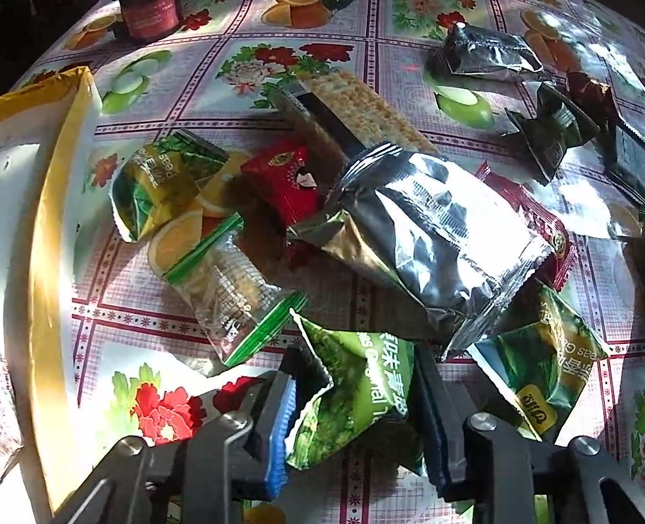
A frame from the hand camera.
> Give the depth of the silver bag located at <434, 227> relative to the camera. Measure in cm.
11.7 cm, roughly.
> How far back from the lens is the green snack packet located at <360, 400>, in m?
Around 0.084 m.
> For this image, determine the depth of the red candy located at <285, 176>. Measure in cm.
Maybe 14.7 cm.
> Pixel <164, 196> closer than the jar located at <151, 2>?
yes
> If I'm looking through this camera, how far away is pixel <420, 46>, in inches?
Roughly 9.3 in.
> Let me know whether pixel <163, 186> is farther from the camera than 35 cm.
no
